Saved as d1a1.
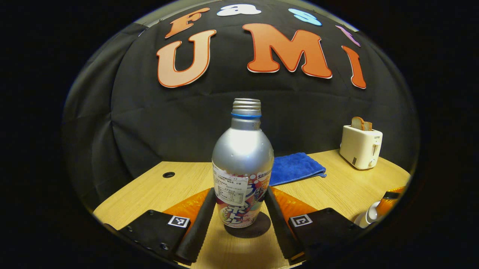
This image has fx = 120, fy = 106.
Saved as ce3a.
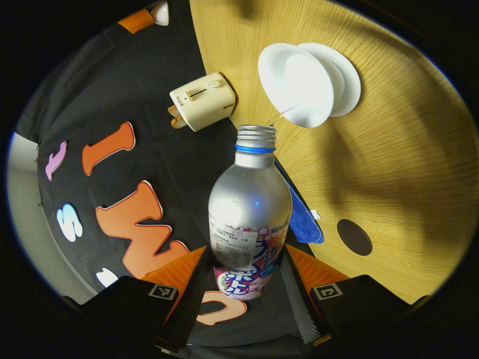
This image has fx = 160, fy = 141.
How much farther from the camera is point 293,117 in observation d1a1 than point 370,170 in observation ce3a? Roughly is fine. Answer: 28 cm
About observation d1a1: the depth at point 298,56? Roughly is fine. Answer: 33 cm
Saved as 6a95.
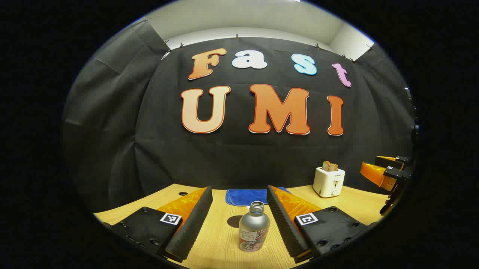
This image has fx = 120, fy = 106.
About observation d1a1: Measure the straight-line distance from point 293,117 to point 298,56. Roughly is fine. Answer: 30 cm
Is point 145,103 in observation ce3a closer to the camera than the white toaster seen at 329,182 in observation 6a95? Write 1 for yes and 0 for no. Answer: 0
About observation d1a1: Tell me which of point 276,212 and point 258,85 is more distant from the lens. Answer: Point 258,85
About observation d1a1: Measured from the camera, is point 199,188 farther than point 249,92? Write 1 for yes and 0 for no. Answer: 0
